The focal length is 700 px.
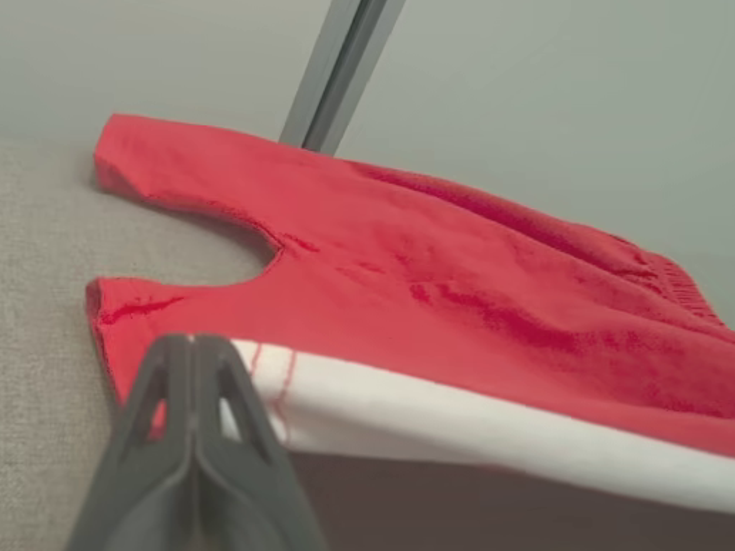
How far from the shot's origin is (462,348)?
0.922 ft

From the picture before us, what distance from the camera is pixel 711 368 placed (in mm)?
307

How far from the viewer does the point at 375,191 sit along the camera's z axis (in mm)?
347

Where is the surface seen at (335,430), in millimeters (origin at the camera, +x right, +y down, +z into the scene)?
(-5, 26, 117)

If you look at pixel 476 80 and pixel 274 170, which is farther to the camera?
pixel 476 80

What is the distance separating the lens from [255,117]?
0.676 meters

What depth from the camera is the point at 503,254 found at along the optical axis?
1.096 ft

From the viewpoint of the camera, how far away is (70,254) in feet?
0.817

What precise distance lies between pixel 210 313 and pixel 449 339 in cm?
9.7

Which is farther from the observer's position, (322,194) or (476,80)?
(476,80)

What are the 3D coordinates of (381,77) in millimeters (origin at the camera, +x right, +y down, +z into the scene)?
(11, -194, 717)

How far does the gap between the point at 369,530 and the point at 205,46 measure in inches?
20.32

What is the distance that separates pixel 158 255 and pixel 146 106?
1.279ft

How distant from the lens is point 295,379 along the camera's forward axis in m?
0.109

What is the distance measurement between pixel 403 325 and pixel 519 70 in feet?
1.850

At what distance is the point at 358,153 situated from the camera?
0.763 metres

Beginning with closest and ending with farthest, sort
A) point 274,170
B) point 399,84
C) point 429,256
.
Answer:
1. point 429,256
2. point 274,170
3. point 399,84

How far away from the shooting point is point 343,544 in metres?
0.190

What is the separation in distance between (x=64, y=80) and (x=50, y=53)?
2.6cm

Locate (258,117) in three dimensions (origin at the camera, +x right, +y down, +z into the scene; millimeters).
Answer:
(-105, -153, 677)

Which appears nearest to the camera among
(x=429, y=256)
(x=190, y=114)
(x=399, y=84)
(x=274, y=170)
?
(x=429, y=256)

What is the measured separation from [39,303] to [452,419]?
153 millimetres

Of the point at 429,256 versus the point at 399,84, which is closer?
the point at 429,256
